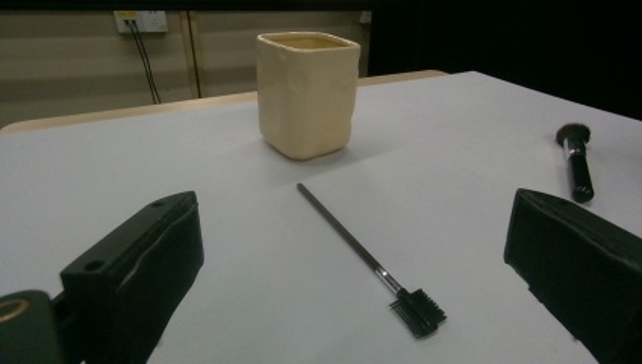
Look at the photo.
the cup at (306, 59) long side - 14 cm.
the cup at (306, 59) grasp width - 10 cm.
